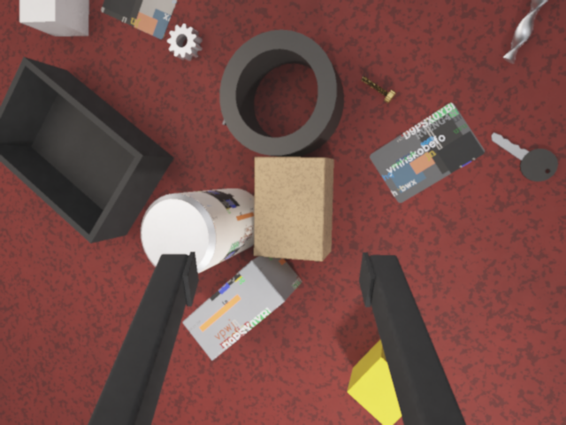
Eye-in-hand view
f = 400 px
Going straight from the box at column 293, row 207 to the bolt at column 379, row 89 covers 134 millimeters.
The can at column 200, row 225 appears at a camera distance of 300 millimeters.
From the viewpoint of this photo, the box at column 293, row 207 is 354 millimeters away.
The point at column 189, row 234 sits 304 millimeters from the camera.
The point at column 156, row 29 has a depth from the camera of 428 millimeters.
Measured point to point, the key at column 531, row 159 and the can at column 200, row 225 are 282 millimeters apart.
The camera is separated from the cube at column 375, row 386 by 352 millimeters.
